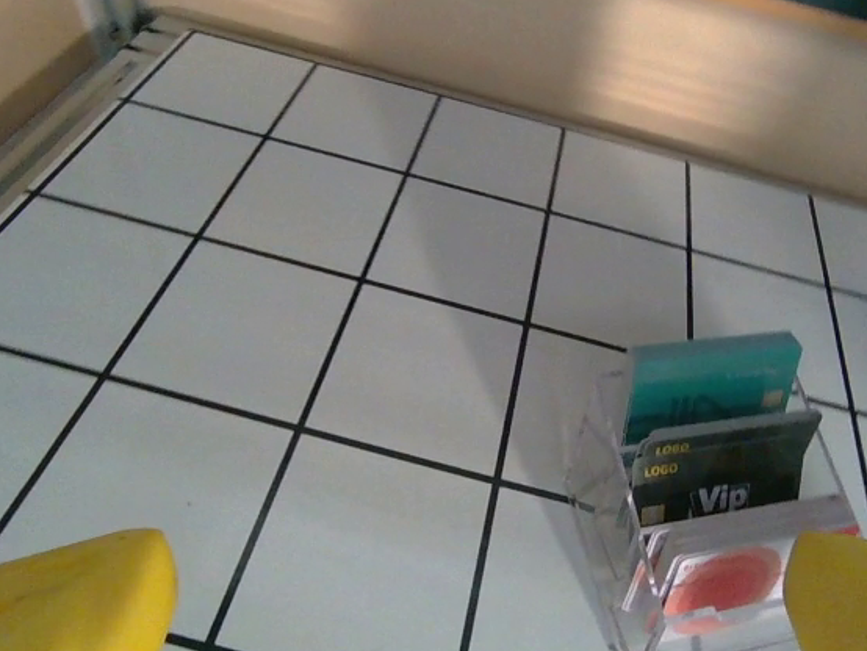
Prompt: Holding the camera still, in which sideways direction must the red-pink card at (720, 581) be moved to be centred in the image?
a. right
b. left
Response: b.

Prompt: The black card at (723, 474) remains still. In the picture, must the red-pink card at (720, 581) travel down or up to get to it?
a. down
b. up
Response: b.

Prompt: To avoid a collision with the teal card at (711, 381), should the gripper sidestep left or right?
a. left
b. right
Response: a.

